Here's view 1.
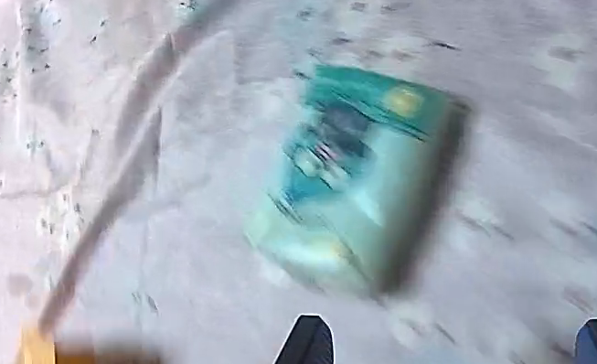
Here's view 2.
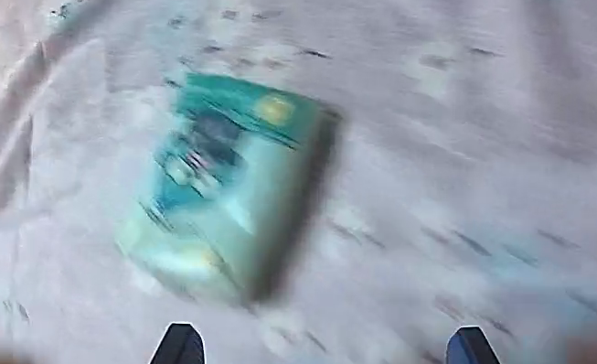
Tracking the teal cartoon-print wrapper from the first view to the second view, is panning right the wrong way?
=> Yes.
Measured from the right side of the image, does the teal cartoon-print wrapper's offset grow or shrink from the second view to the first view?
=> Shrink.
